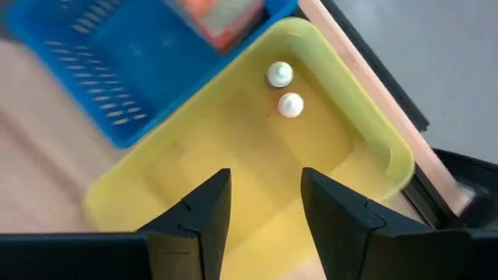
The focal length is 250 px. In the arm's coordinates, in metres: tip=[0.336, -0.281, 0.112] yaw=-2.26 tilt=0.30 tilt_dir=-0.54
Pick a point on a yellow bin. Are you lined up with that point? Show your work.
Yellow bin: at (227, 131)
Going straight down, the gripper lands at: (265, 151)
Offset right in the picture: about -0.033 m
Offset up in the picture: about 0.018 m
Picture right, in the arm's axes = (cos(yaw), sin(yaw)) = (cos(-2.26), sin(-2.26)) = (-0.636, -0.772)
Picture up, in the arm's axes = (-sin(yaw), cos(yaw)) = (0.772, -0.636)
Move = offset right * picture right + offset up * picture up = -0.033 * (-0.636, -0.772) + 0.018 * (0.772, -0.636) = (0.035, 0.014) m
New position = tip + move = (0.336, -0.281) + (0.035, 0.014) = (0.371, -0.267) m
Length of the move = sqrt(0.035^2 + 0.014^2) = 0.038 m
Lined up (within 0.02 m)? 0.038 >= 0.02, so no
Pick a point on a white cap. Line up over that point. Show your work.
White cap: at (291, 102)
Going straight down, the gripper lands at: (265, 151)
Offset right in the picture: about 0.017 m
Offset up in the picture: about 0.040 m
Picture right, in the arm's axes = (cos(yaw), sin(yaw)) = (cos(-2.26), sin(-2.26)) = (-0.636, -0.772)
Picture up, in the arm's axes = (-sin(yaw), cos(yaw)) = (0.772, -0.636)
Move = offset right * picture right + offset up * picture up = 0.017 * (-0.636, -0.772) + 0.040 * (0.772, -0.636) = (0.020, -0.039) m
New position = tip + move = (0.336, -0.281) + (0.020, -0.039) = (0.356, -0.320) m
Length of the move = sqrt(0.020^2 + (-0.039)^2) = 0.044 m
Lined up before moving (within 0.02 m)? 0.044 >= 0.02, so no
